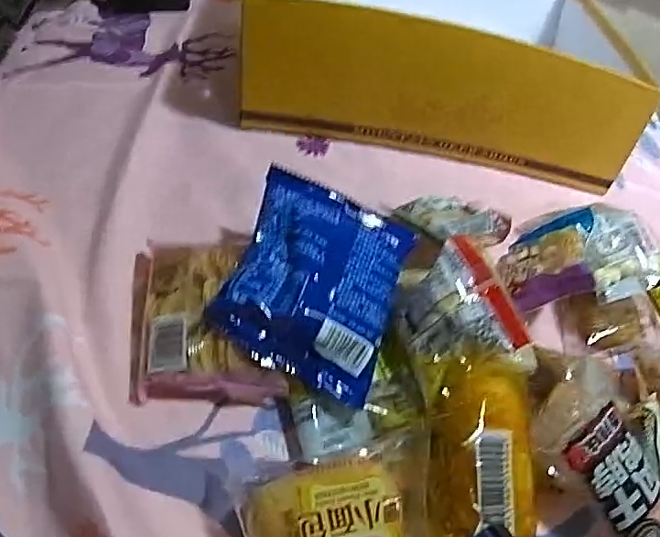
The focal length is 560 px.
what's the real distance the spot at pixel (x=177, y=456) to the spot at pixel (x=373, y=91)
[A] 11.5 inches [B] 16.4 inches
A
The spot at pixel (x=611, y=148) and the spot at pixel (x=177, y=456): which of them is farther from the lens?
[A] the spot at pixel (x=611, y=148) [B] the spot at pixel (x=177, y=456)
A
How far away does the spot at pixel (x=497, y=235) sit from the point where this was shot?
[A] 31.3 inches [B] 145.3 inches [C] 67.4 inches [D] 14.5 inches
D
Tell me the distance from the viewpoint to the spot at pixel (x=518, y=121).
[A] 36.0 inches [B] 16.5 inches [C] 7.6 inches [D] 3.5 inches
B
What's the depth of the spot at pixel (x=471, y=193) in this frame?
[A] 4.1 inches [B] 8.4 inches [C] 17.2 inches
C
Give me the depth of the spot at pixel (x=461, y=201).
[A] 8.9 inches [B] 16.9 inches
B
